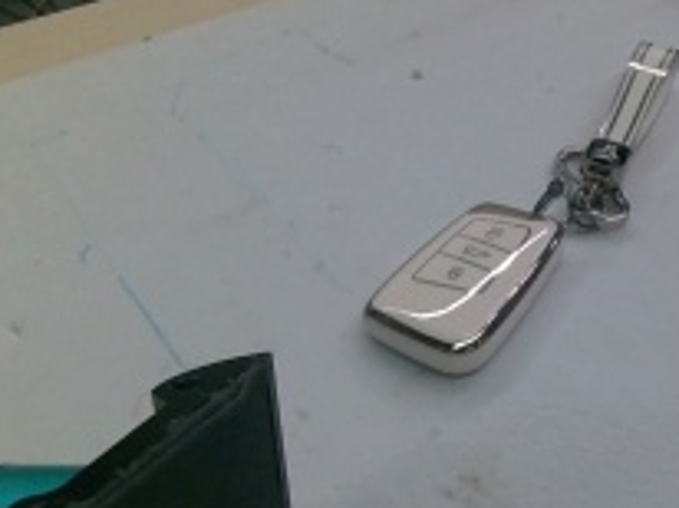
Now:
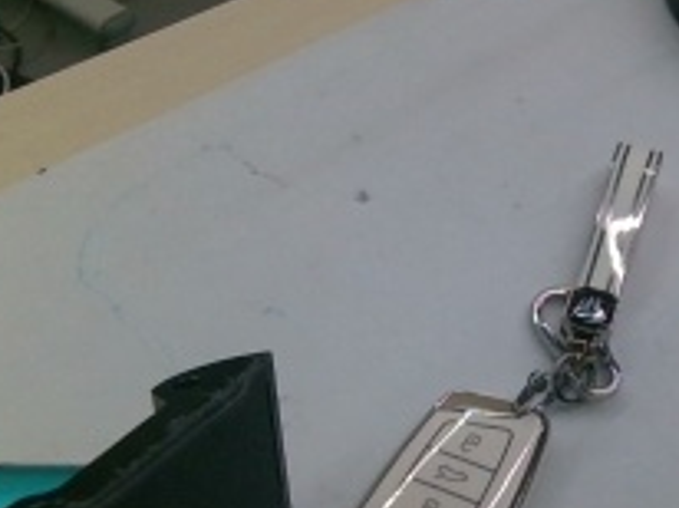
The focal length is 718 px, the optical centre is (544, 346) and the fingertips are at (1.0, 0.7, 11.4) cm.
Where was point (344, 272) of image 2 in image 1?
[396, 125]
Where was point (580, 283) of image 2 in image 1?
[599, 136]
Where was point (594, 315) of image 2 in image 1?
[610, 156]
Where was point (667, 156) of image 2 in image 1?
out of view
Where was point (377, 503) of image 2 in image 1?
[411, 267]
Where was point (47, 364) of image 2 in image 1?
[143, 171]
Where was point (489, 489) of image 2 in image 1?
[507, 261]
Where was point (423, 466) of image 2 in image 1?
[452, 245]
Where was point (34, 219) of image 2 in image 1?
[138, 72]
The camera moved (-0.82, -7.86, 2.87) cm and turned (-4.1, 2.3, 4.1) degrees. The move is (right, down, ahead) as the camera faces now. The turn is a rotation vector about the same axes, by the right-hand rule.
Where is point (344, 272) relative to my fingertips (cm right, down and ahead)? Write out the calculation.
In image 1: (396, 125)
Lens distortion: small
Corrected for the turn = (396, 125) rotated by (4.1, -2.3, -4.1) degrees = (344, 78)
Shift in y = 78 - 272 = -194 px
Pixels from centre = 78 - 346 = -268 px
Depth = (focal length × move down - pixels from centre × move ahead) / shift = (718 × (-7.86) - (-268) × 2.87) / (-194) = (-5643.48 - (-769.16)) / (-194) = -4874.32 / (-194) = 25.1 cm
Right of the camera = (x - centre x) × depth / focal length = (344 - 544) × 25.1 / 718 = -7.0 cm
Down from the camera = (y - centre y) × depth / focal length = (272 - 346) × 25.1 / 718 = -2.6 cm
Offset = (right, down, depth) - fingertips = (-7.0, -2.6, 25.1) - (1.0, 0.7, 11.4) = (-8.0, -3.3, 13.7) cm
Would closing now pinch that exact spot? no
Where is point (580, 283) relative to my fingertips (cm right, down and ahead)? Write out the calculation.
In image 1: (599, 136)
Lens distortion: small
Corrected for the turn = (599, 136) rotated by (4.1, -2.3, -4.1) degrees = (554, 77)
Shift in y = 77 - 283 = -206 px
Pixels from centre = 77 - 346 = -269 px
Depth = (focal length × move down - pixels from centre × move ahead) / shift = (718 × (-7.86) - (-269) × 2.87) / (-206) = (-5643.48 - (-772.03)) / (-206) = -4871.45 / (-206) = 23.6 cm
Right of the camera = (x - centre x) × depth / focal length = (580 - 544) × 23.6 / 718 = 1.2 cm
Down from the camera = (y - centre y) × depth / focal length = (283 - 346) × 23.6 / 718 = -2.1 cm
Offset = (right, down, depth) - fingertips = (1.2, -2.1, 23.6) - (1.0, 0.7, 11.4) = (0.2, -2.8, 12.2) cm
Would closing now pinch that exact spot? no
